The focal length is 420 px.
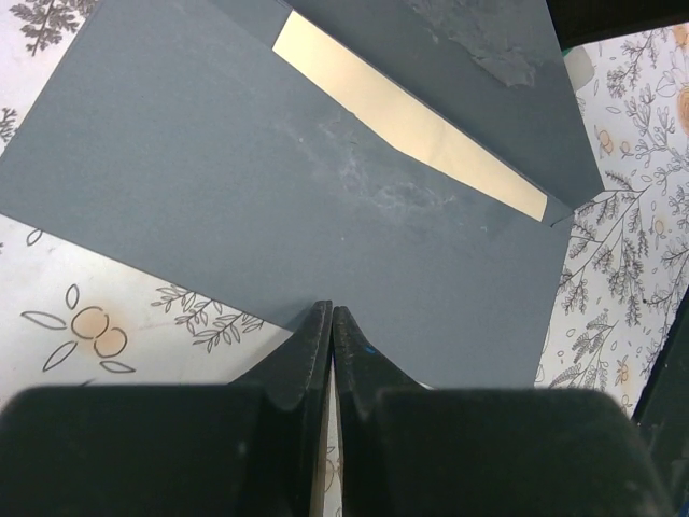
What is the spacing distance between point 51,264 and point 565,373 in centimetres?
22.2

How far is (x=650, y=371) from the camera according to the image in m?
0.241

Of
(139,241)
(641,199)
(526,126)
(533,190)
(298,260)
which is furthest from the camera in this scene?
(641,199)

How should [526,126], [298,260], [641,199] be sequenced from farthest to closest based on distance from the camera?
[641,199], [526,126], [298,260]

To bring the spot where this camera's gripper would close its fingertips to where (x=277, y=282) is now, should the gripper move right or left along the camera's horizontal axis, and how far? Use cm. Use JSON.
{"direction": "left", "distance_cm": 1.9}

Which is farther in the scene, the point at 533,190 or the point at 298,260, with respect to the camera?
the point at 533,190

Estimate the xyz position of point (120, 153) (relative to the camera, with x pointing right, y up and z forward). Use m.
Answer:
(-0.066, 0.033, 0.127)

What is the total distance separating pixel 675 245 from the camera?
10.35 inches

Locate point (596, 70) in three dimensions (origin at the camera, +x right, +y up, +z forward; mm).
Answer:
(150, 111, 240)

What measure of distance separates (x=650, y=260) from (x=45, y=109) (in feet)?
0.997

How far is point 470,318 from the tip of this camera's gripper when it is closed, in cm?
6.8

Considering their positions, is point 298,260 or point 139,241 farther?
point 298,260

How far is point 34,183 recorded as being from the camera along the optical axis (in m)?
0.117

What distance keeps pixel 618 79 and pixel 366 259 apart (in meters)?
0.210

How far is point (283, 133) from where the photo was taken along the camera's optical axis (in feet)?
0.492

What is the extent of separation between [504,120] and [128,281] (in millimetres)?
159

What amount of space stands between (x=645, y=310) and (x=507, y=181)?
12.8cm

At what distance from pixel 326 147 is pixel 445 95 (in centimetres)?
5.9

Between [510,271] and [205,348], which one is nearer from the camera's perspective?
[205,348]

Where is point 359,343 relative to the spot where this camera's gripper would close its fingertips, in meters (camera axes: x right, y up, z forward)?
(0.007, -0.002, -0.046)

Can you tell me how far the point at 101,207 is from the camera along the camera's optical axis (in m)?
0.124

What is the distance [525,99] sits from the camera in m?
0.170

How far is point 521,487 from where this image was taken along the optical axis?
0.029 m

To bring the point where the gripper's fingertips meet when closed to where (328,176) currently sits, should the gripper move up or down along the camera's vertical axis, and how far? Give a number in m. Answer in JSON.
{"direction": "up", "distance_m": 0.050}

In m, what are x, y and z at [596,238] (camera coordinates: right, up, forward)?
(0.142, 0.013, 0.228)

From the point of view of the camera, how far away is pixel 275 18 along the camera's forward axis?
15.3cm

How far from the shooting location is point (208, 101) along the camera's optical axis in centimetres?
14.0
